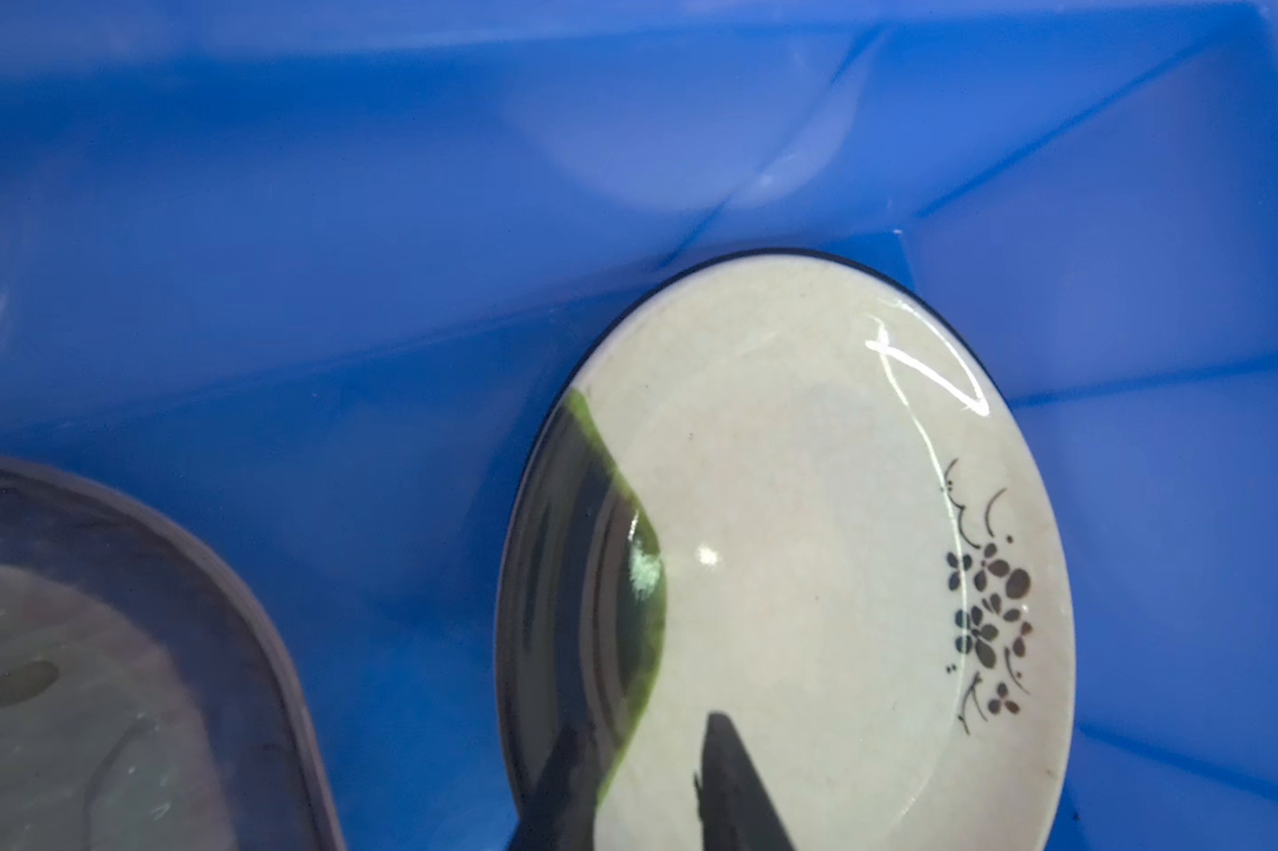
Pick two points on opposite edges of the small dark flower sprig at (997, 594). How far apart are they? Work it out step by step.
Physical span ~ 1.8 cm
Edge pixels: (962, 597), (1028, 593)
Apparent span = sqrt((1028 - 962)**2 + (597 - 593)**2) = 66 px
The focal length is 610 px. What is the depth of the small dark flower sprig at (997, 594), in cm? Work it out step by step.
Depth = focal length * physical span / apparent span = 610 * 1.8 / 66 = 16.6 cm
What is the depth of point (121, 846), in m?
0.096
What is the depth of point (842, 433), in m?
0.158
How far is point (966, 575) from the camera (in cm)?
16.4
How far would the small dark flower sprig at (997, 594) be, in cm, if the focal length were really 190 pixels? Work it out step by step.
Depth = focal length * physical span / apparent span = 190 * 1.8 / 66 = 5.2 cm
